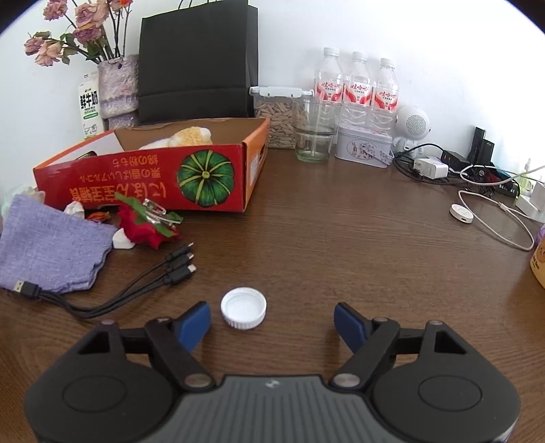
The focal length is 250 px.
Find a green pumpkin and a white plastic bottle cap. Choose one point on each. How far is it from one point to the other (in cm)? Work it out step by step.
Green pumpkin: pixel (206, 178), depth ≈ 23.4 cm
White plastic bottle cap: pixel (244, 307), depth ≈ 16.5 cm
Difference in the image plane ≈ 11.6 cm
Depth difference = 23.4 - 16.5 = 6.9 cm
Total distance = sqrt(difference in the image plane^2 + depth difference^2) = sqrt(11.6^2 + 6.9^2) = 13.5 cm
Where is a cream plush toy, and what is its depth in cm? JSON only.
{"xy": [191, 136], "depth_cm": 27.4}
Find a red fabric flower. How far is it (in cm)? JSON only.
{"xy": [143, 228], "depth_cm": 20.0}
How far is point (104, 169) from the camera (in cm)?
22.8
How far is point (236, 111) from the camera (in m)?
0.436
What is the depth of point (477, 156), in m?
0.462
